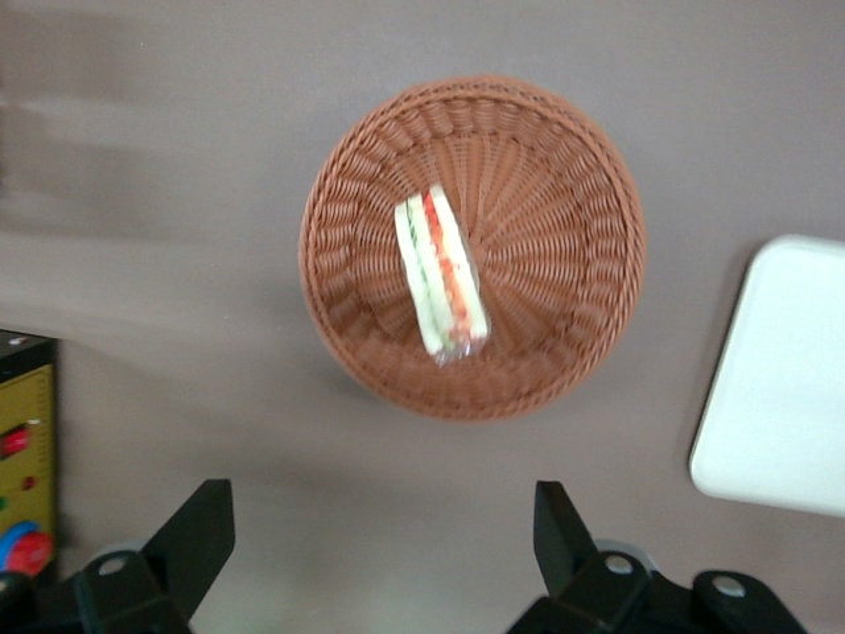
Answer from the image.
Relative to the fingertips, is the round reddish-brown basket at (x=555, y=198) or the sandwich nearer? Return JSON. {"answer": "sandwich"}
